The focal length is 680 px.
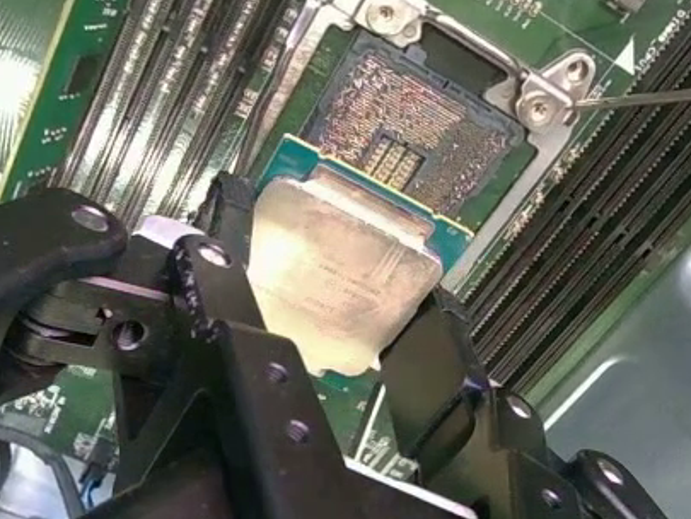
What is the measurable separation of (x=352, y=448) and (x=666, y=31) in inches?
6.10

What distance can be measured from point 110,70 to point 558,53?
0.113 m

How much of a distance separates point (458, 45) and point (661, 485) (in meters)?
0.124

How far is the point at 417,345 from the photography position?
14.6cm

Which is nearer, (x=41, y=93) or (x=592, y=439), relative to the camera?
(x=41, y=93)

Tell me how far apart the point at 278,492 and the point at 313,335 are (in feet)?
0.282

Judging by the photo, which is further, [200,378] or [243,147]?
[243,147]

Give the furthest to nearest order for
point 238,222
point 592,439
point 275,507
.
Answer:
point 592,439 > point 238,222 > point 275,507

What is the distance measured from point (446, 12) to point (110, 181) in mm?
97

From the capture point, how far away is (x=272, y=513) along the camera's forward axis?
6.4 cm

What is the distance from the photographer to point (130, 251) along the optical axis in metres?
0.110

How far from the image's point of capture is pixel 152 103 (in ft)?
0.568

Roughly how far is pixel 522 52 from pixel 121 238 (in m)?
0.118

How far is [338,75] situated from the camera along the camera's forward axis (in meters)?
0.173

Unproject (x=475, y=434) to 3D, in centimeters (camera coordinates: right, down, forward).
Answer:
(2.2, 2.9, 11.4)

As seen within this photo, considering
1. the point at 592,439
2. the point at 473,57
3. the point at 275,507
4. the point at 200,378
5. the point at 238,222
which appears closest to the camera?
the point at 275,507

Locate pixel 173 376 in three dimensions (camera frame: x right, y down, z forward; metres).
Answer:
(-0.025, 0.017, 0.097)

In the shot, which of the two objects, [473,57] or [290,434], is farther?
[473,57]

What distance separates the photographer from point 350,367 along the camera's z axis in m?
0.158

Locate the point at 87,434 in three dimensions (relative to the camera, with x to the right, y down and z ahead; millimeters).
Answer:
(-89, 61, 225)

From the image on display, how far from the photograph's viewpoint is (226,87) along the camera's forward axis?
0.174 metres

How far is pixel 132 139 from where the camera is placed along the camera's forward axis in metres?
0.177

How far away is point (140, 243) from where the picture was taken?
0.373 feet
